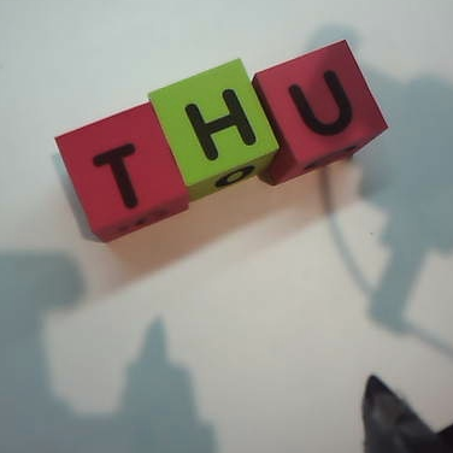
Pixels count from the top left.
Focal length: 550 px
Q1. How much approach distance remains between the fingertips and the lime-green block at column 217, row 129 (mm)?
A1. About 182 mm, forward only.

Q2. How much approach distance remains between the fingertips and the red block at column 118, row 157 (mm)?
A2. About 171 mm, forward only.

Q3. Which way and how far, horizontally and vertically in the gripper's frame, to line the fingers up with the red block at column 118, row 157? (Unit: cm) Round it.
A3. The alignment correction needed for the red block at column 118, row 157 in the gripper's own frame is 3 cm left and 4 cm down.

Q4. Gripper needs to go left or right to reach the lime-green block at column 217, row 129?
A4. That's right.

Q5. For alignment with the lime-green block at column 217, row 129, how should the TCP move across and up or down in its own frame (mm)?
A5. The gripper should go 16 mm right and 31 mm down.

